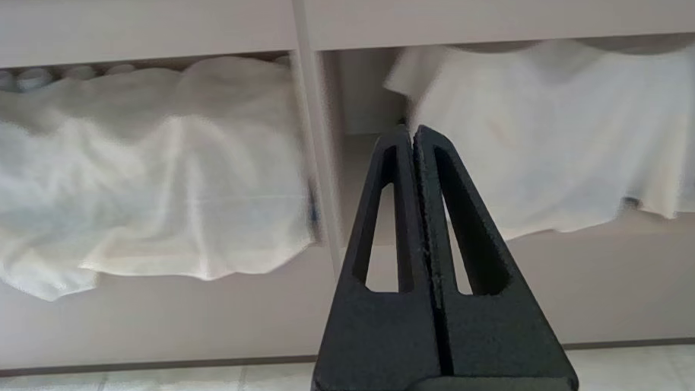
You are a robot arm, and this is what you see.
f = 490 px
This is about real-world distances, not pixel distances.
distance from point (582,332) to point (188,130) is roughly 914mm
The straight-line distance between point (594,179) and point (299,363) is 752mm.
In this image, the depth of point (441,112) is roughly 802mm.
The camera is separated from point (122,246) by 923mm.
